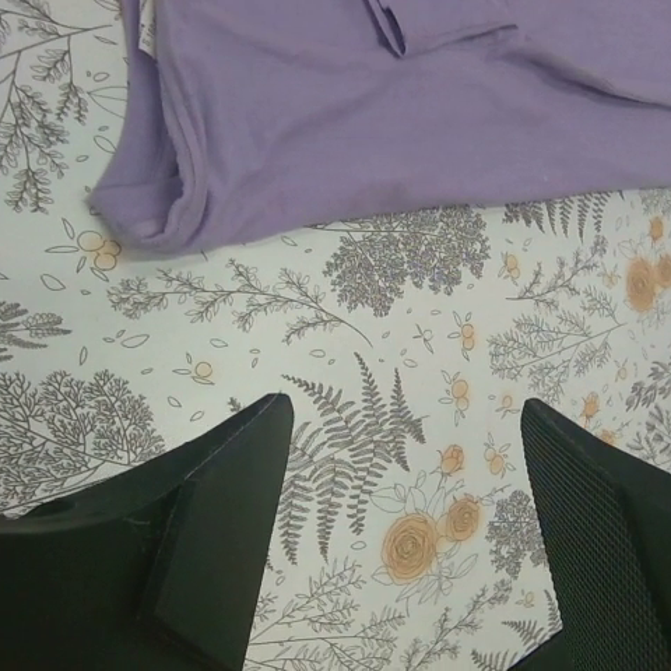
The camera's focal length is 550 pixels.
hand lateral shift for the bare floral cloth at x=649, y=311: Right by 20.5 cm.
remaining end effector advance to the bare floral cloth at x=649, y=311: 23.5 cm.
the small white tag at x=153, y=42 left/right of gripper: Left.
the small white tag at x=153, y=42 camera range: 23.6 cm.
